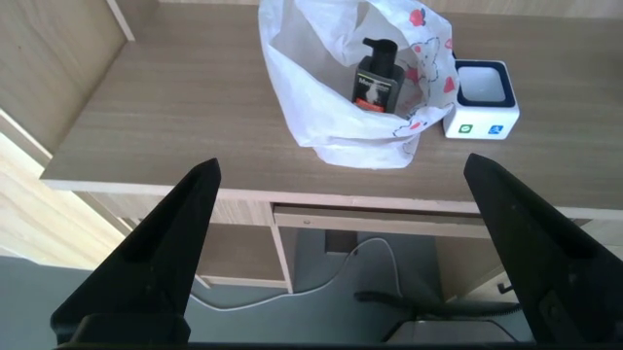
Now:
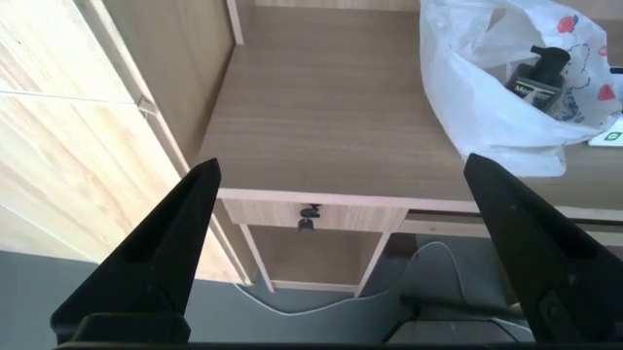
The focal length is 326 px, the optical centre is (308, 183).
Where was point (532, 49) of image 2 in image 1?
[365, 41]
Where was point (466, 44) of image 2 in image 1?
[338, 38]
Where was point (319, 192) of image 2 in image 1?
[164, 184]
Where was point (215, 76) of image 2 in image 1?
[97, 72]
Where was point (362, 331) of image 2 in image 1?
[294, 326]
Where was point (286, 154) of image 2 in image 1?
[144, 147]
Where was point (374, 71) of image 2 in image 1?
[256, 66]
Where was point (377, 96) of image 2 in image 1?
[251, 91]
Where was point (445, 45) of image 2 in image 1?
[266, 38]
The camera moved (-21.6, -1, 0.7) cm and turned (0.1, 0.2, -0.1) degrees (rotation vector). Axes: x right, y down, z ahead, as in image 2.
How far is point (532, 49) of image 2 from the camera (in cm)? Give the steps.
Match in image 1: (365, 41)
Lens distortion: small
Without the rotation = (365, 41) rotated by (-0.1, -0.2, 0.1) degrees = (364, 42)
Disparity in x = 364 - 532 = -168 px
Pixels from centre = 364 - 308 = 56 px
Depth = (focal length · move right - pixels from centre · move ahead) / disparity = (326 · (-21.6) - 56 · 0.7) / (-168) = (-7041.6 - 39.2) / (-168) = -7080.8 / (-168) = 42.1 cm
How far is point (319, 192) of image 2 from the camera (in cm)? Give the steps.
Match in image 1: (164, 184)
Lens distortion: small
Without the rotation = (164, 184) rotated by (-0.1, -0.2, 0.1) degrees = (163, 184)
Disparity in x = 163 - 319 = -156 px
Pixels from centre = 163 - 308 = -145 px
Depth = (focal length · move right - pixels from centre · move ahead) / disparity = (326 · (-21.6) - (-145) · 0.7) / (-156) = (-7041.6 - (-101.5)) / (-156) = -6940.1 / (-156) = 44.5 cm
